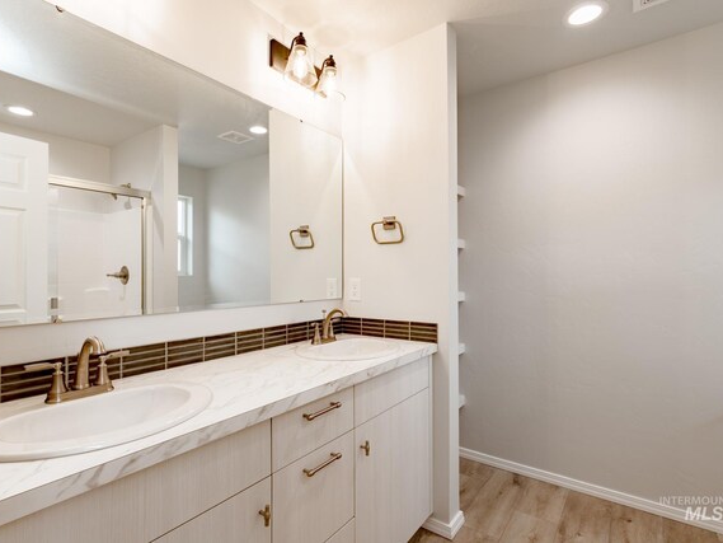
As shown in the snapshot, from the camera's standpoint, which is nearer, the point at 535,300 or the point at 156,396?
the point at 156,396

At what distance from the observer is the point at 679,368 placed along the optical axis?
1951 millimetres

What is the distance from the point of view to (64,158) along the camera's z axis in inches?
43.9

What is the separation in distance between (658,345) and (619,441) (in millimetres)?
553

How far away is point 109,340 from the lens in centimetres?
120

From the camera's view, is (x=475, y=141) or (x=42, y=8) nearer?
(x=42, y=8)

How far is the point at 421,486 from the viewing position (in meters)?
1.71

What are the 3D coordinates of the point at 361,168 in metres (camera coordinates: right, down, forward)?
(0.00, -0.56, 2.09)

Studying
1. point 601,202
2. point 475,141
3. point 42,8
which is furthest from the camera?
point 475,141

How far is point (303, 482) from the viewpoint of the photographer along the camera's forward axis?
111 cm

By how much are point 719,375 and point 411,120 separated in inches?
74.0

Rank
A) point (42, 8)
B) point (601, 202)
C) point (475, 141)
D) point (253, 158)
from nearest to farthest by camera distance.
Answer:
1. point (42, 8)
2. point (253, 158)
3. point (601, 202)
4. point (475, 141)

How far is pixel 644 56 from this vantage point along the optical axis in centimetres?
203

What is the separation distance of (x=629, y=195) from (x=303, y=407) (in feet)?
6.53

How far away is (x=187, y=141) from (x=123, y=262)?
53 cm

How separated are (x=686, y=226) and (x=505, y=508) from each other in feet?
5.46

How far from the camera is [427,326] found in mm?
1861

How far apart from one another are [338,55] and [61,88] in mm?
1373

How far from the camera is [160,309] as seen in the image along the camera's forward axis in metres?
1.36

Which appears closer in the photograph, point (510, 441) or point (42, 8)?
point (42, 8)

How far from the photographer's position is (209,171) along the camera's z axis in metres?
1.53

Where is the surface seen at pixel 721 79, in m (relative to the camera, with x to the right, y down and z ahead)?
(1.67, -0.90, 1.87)

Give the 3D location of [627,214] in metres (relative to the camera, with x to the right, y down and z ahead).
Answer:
(1.38, -0.30, 2.07)
